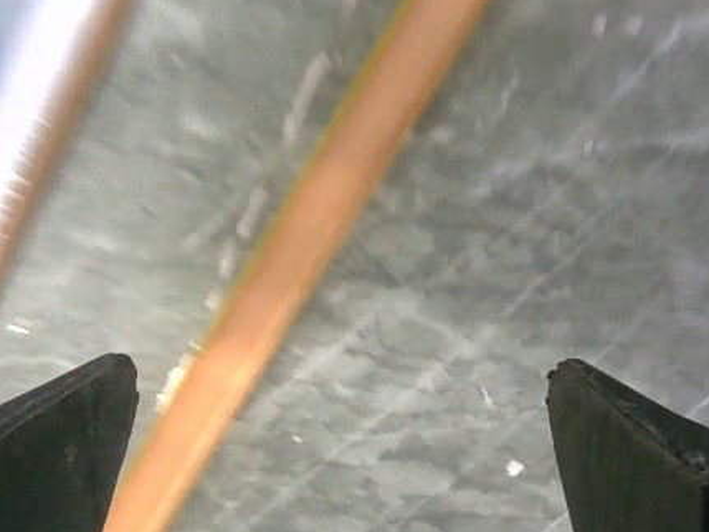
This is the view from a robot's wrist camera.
The estimated depth of point (605, 420) from the camera is 4 inches.
The estimated depth of point (195, 250) from the camera is 8 inches.
In the comparison between point (491, 364) and point (10, 109), the closer to the camera is point (10, 109).
From the lens, point (124, 323) is about 9 inches away.
Point (195, 250) lies at a distance from point (605, 420) of about 5 inches.
Point (260, 430) is at a depth of 9 inches.
